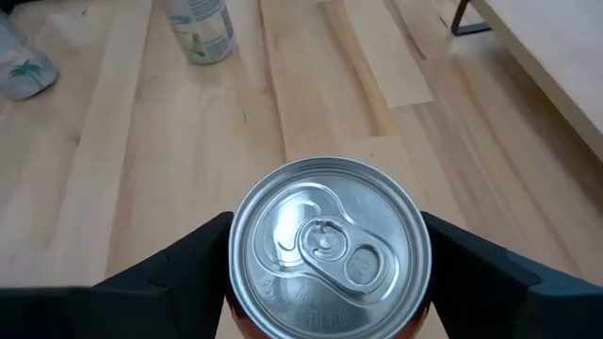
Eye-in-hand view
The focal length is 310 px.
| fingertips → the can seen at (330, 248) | 28 millimeters |
